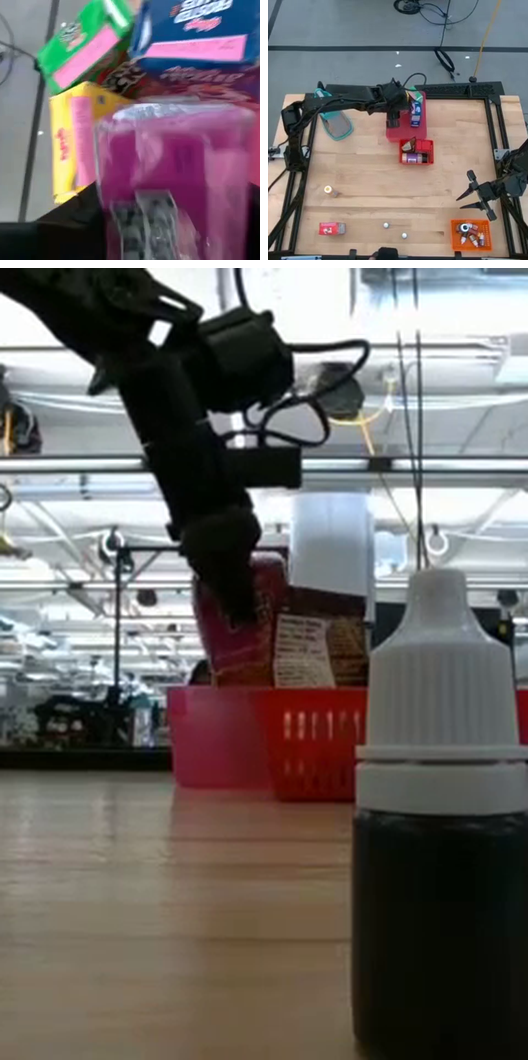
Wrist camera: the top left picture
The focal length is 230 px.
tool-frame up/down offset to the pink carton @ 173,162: 2.5 centimetres up
